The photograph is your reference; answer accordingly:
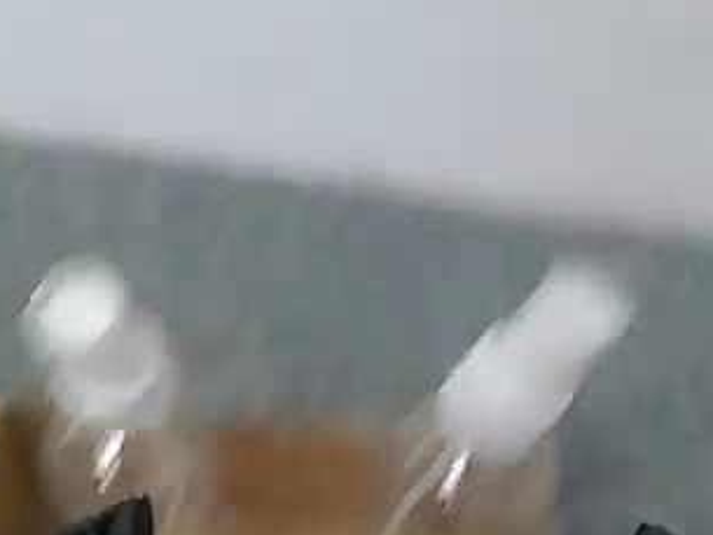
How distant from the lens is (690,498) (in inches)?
13.45

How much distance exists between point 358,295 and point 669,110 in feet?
0.41

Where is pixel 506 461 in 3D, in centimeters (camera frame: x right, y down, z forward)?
(3.2, 4.2, 22.9)

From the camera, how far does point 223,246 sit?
0.39m

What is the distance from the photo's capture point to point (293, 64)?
1.273 feet

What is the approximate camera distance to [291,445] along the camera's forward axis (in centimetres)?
29.1

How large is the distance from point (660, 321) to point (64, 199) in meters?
0.23

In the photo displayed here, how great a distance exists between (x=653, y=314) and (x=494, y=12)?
12.3 centimetres

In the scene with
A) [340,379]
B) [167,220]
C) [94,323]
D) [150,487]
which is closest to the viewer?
[94,323]

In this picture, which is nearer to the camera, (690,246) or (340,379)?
(340,379)

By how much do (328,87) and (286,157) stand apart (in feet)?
0.13

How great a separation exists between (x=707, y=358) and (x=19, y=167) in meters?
0.27

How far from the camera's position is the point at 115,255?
384mm

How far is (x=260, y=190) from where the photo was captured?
0.41 m

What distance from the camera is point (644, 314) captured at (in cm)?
39.3

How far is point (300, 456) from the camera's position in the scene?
296 mm

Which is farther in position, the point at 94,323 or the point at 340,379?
the point at 340,379

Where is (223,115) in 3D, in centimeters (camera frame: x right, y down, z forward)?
(-5.2, -5.9, 40.8)

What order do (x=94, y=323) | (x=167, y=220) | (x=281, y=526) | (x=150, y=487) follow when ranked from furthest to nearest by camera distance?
(x=167, y=220), (x=281, y=526), (x=150, y=487), (x=94, y=323)

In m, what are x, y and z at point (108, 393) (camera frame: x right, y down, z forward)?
(-0.047, 0.024, 0.196)

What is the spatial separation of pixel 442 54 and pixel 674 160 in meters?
0.10

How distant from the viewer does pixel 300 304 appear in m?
0.38

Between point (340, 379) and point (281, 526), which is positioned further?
point (340, 379)
